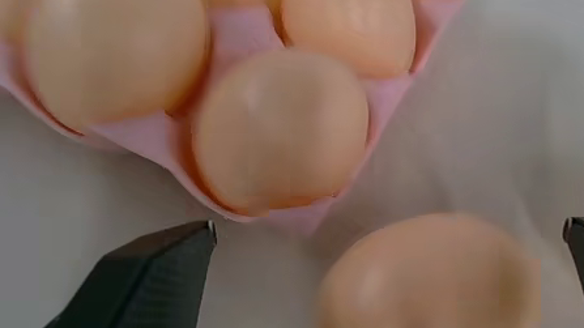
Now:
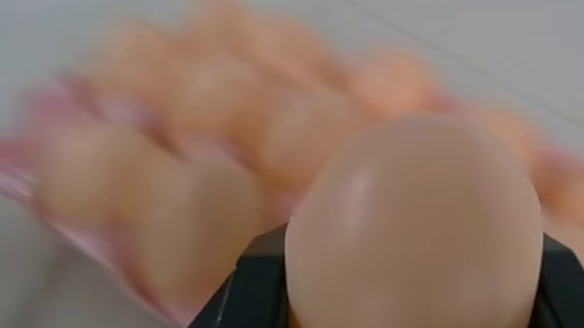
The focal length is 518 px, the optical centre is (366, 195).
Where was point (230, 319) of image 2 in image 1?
on the gripper
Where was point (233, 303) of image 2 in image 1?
on the gripper
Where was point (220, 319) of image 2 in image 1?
on the gripper
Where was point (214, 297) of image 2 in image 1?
on the gripper
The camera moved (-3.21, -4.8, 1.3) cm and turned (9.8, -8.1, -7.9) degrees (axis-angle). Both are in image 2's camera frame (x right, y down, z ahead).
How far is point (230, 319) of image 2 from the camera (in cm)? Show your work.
Same point in image 1: it moves with the camera, so can't triangulate
Depth by eye ≈ 6.3 cm
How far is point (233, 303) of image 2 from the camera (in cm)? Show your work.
Same point in image 1: it moves with the camera, so can't triangulate
Depth by eye ≈ 6.5 cm
